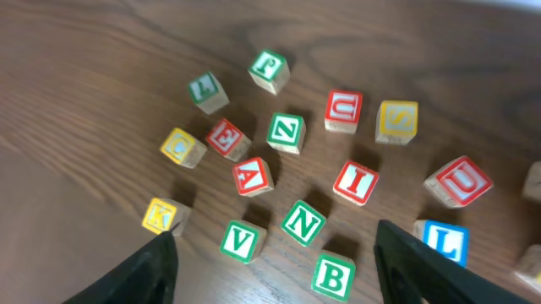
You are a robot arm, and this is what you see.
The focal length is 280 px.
0.088 metres: is the wooden block near (183, 148) wider than that?
(A) Yes (B) No
(B) No
how wide would u say the green-faced cube near (207, 93) is
(A) 0.017 metres (B) 0.034 metres (C) 0.067 metres
(B) 0.034 metres
Distance of the green-faced cube near (207, 93) from the lens?
(A) 0.150 metres (B) 0.290 metres (C) 0.078 metres
(B) 0.290 metres
